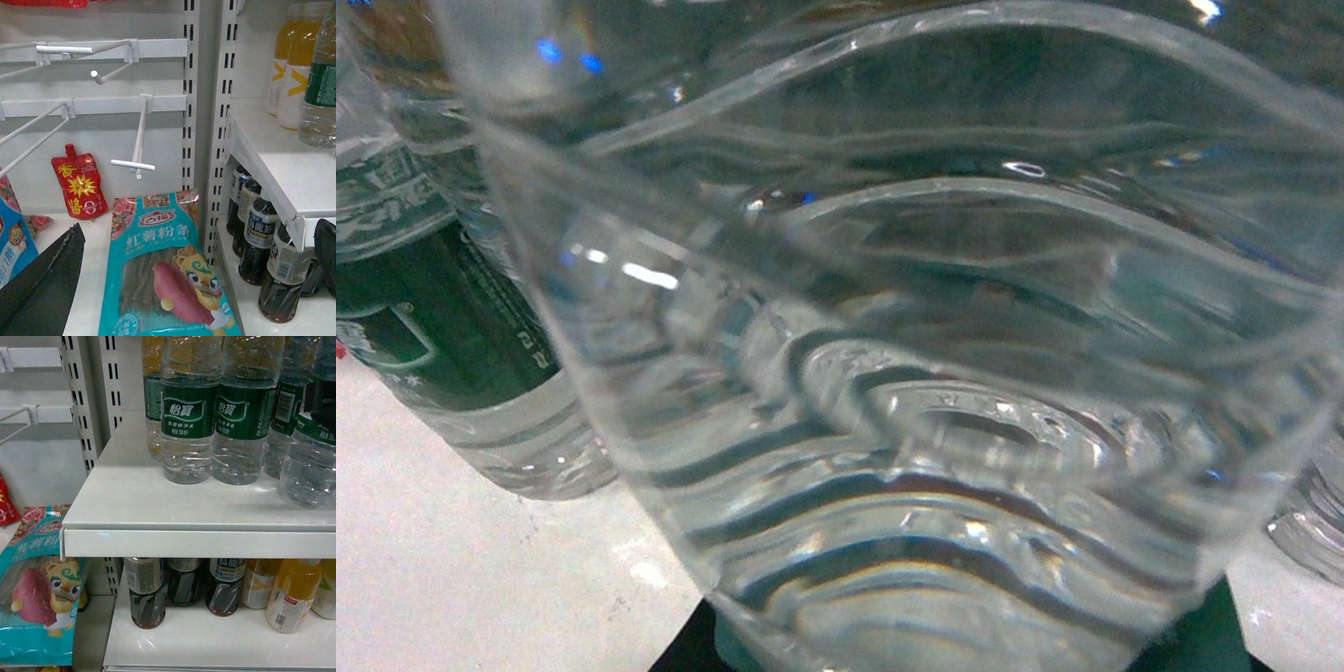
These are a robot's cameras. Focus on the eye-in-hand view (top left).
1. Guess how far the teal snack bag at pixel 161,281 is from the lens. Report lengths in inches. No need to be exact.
That's 17 in.
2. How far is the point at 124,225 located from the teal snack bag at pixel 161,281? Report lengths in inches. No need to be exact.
~8 in
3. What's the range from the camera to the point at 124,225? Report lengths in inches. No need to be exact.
24 in or so.
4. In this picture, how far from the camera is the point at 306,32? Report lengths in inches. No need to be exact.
Somewhere near 16 in.
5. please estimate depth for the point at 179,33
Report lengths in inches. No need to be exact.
20 in.
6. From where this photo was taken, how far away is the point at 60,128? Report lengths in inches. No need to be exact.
It's about 22 in away.
